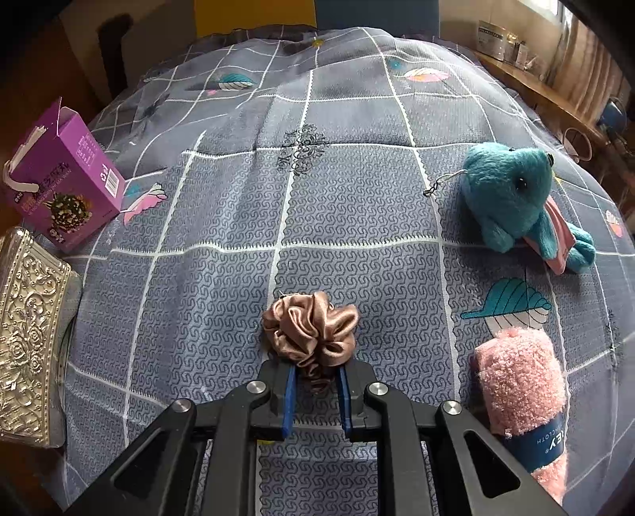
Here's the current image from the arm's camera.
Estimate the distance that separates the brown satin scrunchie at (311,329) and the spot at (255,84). 43.4 cm.
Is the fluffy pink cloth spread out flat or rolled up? Rolled up
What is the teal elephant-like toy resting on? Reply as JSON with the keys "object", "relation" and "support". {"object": "teal plush toy", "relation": "on", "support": "grey bedspread"}
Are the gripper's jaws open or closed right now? Mostly closed, slightly apart
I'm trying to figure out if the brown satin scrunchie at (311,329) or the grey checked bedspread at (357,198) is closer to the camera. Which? The brown satin scrunchie.
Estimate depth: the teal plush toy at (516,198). 10.6 cm.
